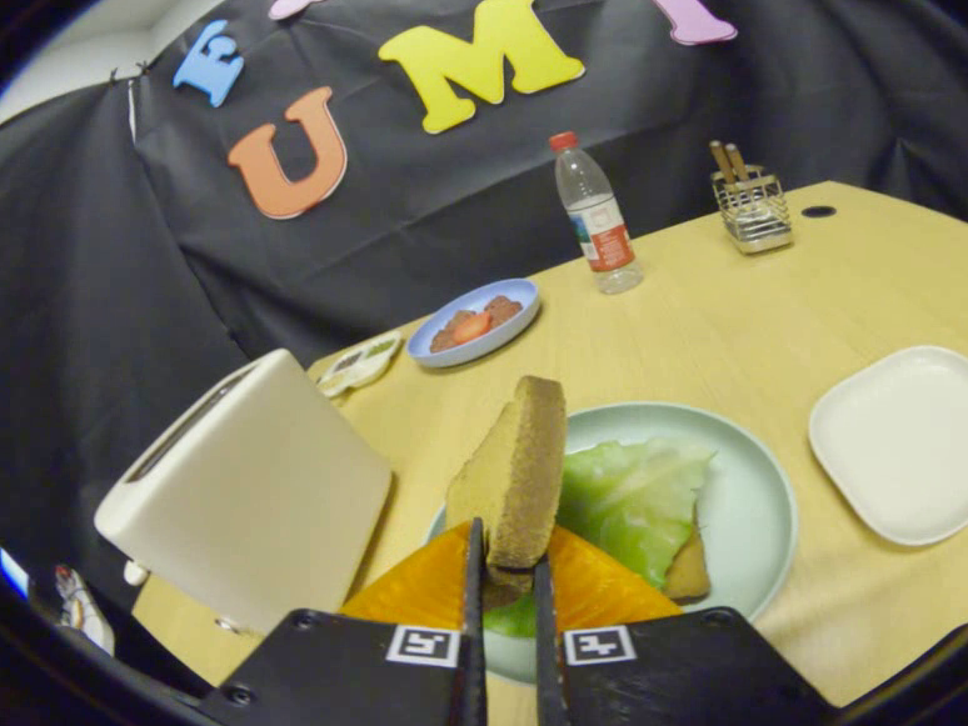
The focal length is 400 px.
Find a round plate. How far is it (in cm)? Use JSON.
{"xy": [518, 289], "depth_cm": 61.9}
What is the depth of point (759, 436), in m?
0.220
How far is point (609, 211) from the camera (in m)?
0.457
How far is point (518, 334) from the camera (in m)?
0.502
